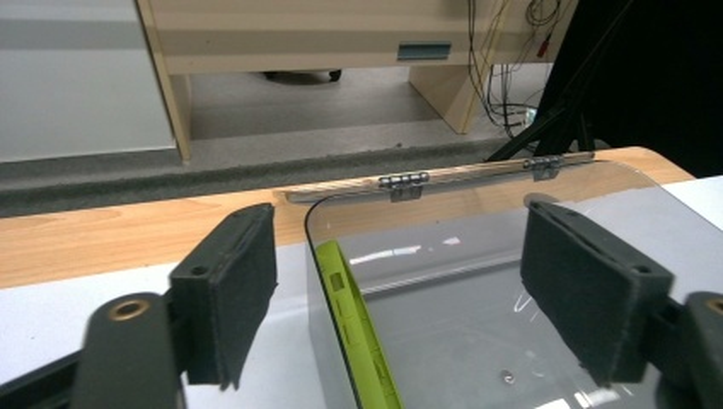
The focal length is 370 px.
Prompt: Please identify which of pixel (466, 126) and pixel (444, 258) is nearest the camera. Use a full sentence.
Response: Comparing pixel (466, 126) and pixel (444, 258), the smaller distance from the camera belongs to pixel (444, 258).

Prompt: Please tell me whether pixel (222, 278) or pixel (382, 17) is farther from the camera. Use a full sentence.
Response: From the camera's viewpoint, the farther of pixel (222, 278) and pixel (382, 17) is pixel (382, 17).

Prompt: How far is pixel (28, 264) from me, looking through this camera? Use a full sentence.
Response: The photo places pixel (28, 264) at a depth of 0.283 m.

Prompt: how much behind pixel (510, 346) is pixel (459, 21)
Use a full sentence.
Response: Behind pixel (510, 346), at a greater camera distance, sits pixel (459, 21), by 1.047 m.

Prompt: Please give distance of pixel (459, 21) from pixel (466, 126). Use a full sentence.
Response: In the real scene, pixel (459, 21) and pixel (466, 126) are separated by 0.549 m, point to point.

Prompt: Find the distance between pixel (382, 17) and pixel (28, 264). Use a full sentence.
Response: In the real scene, pixel (382, 17) and pixel (28, 264) are separated by 1.188 m, point to point.

